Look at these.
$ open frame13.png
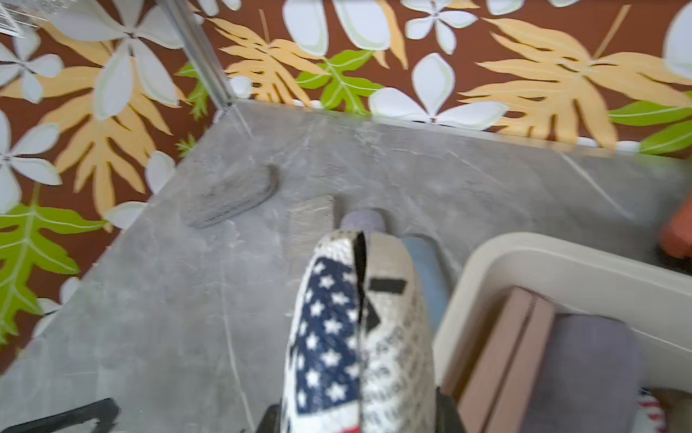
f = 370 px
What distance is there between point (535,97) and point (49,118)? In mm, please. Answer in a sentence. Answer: It's about 718 mm.
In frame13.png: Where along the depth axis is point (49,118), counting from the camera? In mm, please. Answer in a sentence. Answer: It's roughly 550 mm from the lens.
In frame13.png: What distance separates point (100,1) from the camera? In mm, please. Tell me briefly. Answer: 578 mm or so.
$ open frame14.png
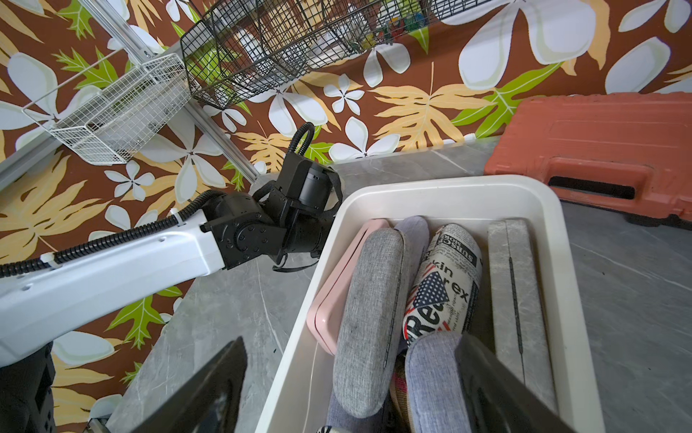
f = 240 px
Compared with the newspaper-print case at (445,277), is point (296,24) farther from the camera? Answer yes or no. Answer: yes
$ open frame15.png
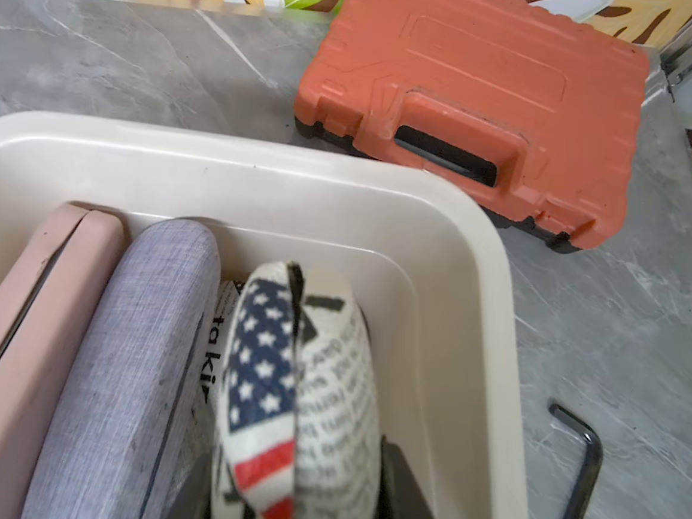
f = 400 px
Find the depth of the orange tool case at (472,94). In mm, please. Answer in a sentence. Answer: The orange tool case at (472,94) sits about 349 mm away.
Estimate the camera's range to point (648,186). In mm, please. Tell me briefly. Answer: Close to 432 mm.
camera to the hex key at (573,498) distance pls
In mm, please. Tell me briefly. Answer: 325 mm or so.
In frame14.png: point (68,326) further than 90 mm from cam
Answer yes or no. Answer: yes
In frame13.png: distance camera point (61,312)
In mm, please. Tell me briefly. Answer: Maybe 562 mm.
